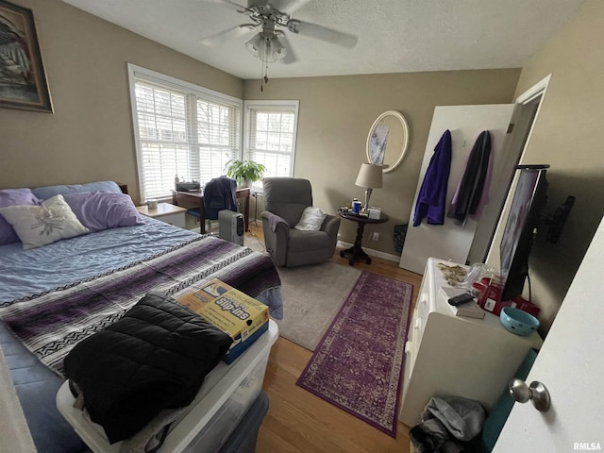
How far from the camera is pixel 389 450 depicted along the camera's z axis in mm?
1214

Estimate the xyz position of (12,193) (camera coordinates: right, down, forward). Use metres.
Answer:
(-2.16, -0.24, 1.78)

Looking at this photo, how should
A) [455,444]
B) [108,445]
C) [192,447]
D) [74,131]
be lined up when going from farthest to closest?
1. [74,131]
2. [455,444]
3. [192,447]
4. [108,445]

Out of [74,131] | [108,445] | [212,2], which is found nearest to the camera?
[108,445]

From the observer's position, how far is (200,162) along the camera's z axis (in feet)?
12.0

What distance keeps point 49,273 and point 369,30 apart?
284cm

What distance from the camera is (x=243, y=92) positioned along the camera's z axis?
398 centimetres

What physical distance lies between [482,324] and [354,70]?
306 cm

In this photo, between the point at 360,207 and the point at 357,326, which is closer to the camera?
the point at 357,326

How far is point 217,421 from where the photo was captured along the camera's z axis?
0.72 metres

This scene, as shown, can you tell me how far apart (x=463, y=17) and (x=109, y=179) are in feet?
11.5

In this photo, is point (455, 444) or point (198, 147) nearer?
point (455, 444)

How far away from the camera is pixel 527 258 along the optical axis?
1.03 metres

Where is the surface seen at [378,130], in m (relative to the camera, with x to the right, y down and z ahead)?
(1.01, -1.26, 3.15)

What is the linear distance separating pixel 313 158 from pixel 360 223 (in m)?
1.33

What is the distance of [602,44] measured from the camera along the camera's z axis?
1.18m

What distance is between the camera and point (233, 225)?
288 cm

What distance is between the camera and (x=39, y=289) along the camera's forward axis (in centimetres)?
120

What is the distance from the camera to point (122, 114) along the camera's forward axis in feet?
8.38

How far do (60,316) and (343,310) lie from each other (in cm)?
189

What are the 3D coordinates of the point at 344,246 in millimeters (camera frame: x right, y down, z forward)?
(665, 314, 3707)

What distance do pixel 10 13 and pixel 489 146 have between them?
13.7 feet

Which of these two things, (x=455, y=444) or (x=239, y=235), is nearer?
(x=455, y=444)
